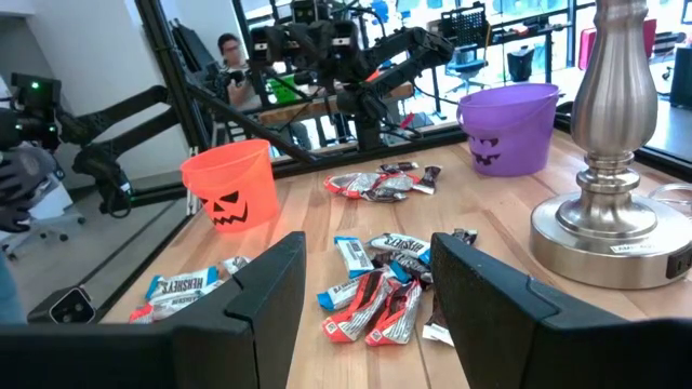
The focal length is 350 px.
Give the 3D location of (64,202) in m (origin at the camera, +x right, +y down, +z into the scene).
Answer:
(-3.510, 0.123, 4.344)

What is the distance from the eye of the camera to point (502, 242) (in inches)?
15.37

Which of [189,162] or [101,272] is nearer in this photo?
[189,162]

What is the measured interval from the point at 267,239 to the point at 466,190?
0.30 metres

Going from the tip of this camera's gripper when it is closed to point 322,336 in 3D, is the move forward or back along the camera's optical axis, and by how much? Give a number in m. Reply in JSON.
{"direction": "forward", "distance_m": 0.213}

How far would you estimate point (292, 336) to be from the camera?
0.09 m

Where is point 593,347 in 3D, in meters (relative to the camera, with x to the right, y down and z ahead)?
(0.034, 0.021, 0.047)

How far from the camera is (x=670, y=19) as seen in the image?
11.837 feet

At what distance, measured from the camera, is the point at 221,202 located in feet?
1.78

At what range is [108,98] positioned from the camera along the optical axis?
398.7 cm

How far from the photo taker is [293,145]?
0.76m

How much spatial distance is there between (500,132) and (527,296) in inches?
19.36

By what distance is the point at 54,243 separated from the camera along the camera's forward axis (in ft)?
11.90

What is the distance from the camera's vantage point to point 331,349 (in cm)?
30.7

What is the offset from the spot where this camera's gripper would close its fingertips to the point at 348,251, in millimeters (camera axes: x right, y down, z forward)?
(-7, 51, 309)

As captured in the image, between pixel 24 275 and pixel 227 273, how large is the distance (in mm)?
3811

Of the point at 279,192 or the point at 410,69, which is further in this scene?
the point at 410,69

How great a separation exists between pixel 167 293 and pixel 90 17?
458.9 centimetres

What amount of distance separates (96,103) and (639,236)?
4.94 meters

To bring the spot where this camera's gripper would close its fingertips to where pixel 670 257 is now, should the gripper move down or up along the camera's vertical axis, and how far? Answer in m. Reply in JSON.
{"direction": "down", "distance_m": 0.034}

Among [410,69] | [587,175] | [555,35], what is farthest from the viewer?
[555,35]

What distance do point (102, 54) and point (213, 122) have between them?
4.12 meters

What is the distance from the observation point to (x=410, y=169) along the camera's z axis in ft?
2.17

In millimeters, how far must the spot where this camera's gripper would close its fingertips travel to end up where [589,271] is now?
285

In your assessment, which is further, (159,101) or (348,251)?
(159,101)

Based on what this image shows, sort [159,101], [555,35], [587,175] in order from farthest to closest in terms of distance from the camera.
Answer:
[555,35] > [159,101] > [587,175]

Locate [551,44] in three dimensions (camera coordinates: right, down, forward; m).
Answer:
(2.216, -1.588, 3.734)
